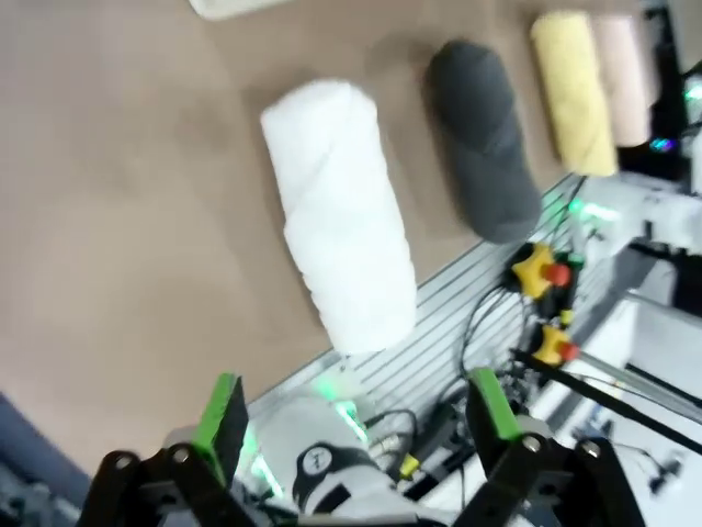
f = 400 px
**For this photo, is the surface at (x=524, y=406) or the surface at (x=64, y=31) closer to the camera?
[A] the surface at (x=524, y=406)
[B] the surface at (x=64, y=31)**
[B]

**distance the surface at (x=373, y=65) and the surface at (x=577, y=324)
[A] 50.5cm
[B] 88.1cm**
[B]

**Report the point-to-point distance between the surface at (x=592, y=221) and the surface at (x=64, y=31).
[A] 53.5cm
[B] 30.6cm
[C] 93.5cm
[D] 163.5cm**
[C]

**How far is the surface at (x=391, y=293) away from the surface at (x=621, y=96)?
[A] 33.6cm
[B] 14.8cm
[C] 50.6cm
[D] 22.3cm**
[C]

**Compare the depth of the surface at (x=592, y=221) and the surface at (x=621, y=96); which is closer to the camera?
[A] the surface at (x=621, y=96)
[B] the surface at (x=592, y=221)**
[A]

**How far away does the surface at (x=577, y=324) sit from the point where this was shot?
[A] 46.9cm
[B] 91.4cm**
[B]

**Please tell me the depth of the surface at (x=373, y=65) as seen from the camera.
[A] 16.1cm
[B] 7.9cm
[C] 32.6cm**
[C]

